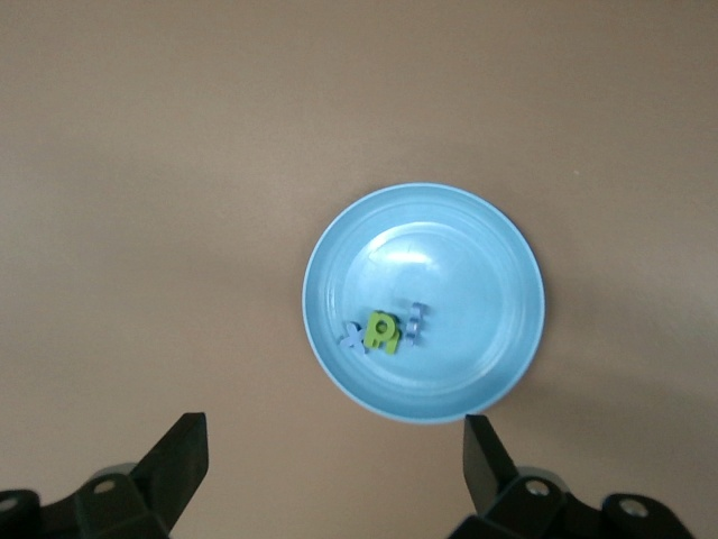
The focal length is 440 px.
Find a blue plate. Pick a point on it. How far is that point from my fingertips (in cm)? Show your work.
Where the fingertips would meet: pixel (335, 438), depth ≈ 16.4 cm
Blue plate: pixel (430, 244), depth ≈ 37.0 cm
Forward = object depth - fingertip depth = 37.0 - 16.4 = 20.6 cm
Right of the fingertips ≈ 6.8 cm
Down from the fingertips ≈ -8.8 cm
Total distance = √(forward² + right² + down²) = √(20.6² + 6.8² + (-8.8)²) = 23.4 cm
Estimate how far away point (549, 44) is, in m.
0.345
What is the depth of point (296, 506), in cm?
42.1
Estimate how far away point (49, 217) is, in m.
0.471
